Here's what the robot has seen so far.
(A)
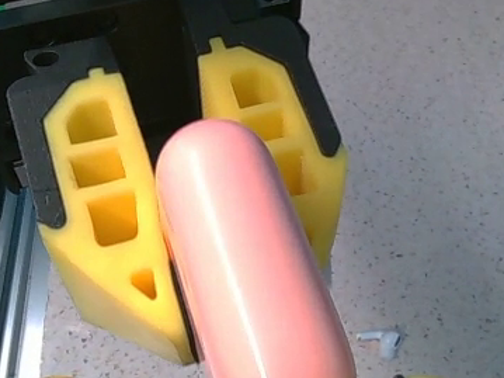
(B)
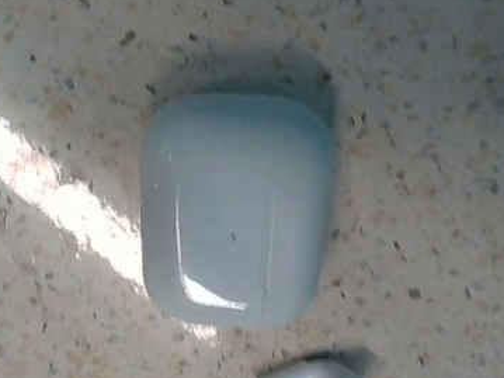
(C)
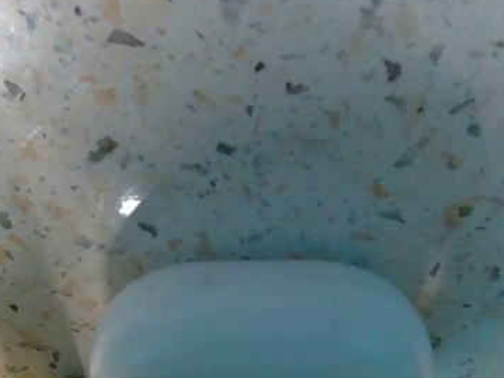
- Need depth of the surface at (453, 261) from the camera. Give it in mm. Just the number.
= 78
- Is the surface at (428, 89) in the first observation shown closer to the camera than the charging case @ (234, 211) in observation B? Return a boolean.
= False
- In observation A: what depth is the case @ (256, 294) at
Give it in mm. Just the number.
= 84
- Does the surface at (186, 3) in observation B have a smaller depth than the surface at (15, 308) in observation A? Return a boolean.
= True
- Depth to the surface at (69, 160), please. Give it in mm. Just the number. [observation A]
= 115
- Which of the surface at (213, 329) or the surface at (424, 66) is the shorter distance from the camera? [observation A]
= surface at (213, 329)
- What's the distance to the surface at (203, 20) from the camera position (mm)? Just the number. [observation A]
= 136
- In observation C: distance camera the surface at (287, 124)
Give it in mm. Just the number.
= 66
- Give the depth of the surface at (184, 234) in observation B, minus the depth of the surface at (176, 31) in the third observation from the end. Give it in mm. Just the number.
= -22
